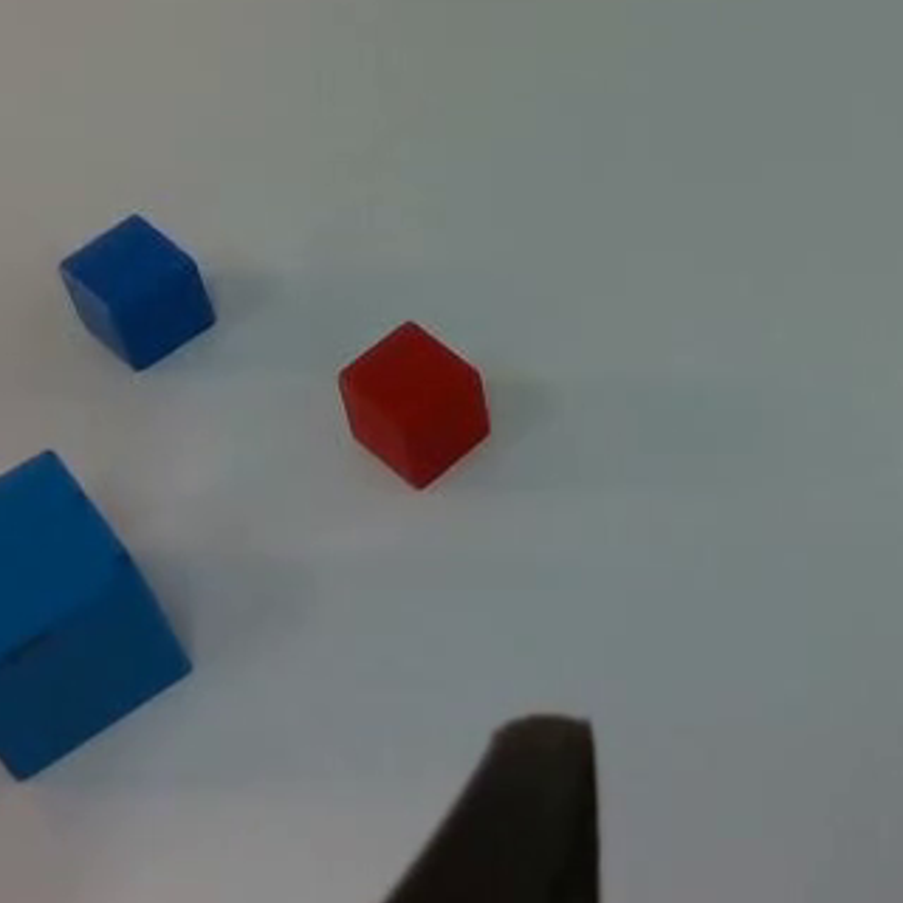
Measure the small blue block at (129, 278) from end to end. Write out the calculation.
Real span ~ 3.9 cm
Edge pixels: (100, 235), (175, 347)
Span in the image = sqrt((175 - 100)**2 + (347 - 235)**2) = 135 px
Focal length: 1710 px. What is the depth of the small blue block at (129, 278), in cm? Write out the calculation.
Depth = focal length * real span / span in the image = 1710 * 3.9 / 135 = 49.4 cm
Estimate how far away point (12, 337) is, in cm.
53.1
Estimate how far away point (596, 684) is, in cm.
43.9
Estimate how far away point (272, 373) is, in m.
0.514
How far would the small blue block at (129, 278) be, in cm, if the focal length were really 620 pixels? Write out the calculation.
Depth = focal length * real span / span in the image = 620 * 3.9 / 135 = 17.9 cm
